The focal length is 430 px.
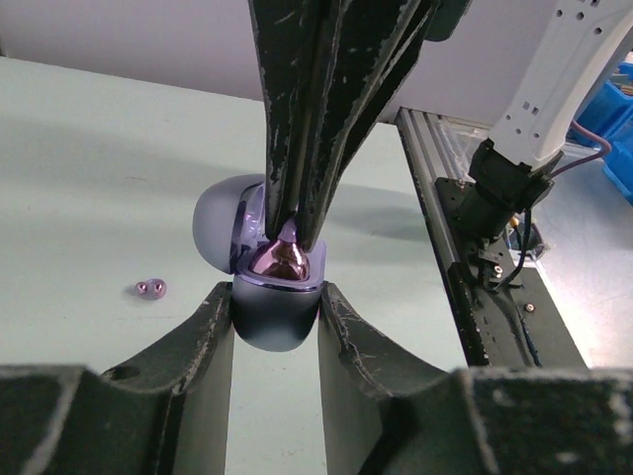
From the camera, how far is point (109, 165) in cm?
52.4

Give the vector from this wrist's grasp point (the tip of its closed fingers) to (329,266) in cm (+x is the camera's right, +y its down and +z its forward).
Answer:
(2.7, 1.5, 35.0)

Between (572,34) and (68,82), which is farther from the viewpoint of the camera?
(68,82)

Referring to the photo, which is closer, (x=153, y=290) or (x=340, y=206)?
(x=153, y=290)

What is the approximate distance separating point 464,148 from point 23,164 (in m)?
0.673

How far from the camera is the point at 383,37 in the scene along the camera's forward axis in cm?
9.4

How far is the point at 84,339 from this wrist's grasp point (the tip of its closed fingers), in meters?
0.300

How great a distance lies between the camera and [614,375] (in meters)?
0.037

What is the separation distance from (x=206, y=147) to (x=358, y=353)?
0.557 metres

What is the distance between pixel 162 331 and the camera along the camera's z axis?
39.1 centimetres

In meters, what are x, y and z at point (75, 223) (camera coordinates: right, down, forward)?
(-0.266, -0.016, 0.450)

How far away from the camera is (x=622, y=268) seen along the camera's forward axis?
0.628 m

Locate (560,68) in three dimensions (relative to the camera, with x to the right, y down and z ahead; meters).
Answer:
(0.220, -0.153, 0.400)

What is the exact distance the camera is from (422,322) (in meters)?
0.475

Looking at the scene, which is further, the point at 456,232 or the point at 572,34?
the point at 456,232

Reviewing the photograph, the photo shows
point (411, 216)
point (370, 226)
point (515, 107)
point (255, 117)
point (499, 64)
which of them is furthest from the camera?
point (499, 64)

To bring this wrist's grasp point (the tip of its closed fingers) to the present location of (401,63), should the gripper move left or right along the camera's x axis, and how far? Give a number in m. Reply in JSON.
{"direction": "right", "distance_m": 0.040}

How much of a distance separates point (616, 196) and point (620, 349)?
36.2cm

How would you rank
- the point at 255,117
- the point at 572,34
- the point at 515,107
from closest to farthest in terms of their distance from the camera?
1. the point at 572,34
2. the point at 515,107
3. the point at 255,117

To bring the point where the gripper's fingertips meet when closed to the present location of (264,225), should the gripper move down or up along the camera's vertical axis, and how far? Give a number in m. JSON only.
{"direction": "up", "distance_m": 0.023}

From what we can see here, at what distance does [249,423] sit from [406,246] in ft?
1.711

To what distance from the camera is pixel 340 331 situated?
97mm

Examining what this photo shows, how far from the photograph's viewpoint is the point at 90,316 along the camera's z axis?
382 mm

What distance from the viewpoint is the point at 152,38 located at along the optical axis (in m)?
0.683

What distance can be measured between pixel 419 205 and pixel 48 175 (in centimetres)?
48.9

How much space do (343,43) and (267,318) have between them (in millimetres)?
67

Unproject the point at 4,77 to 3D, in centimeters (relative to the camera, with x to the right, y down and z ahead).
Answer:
(-46.7, -24.0, 59.8)
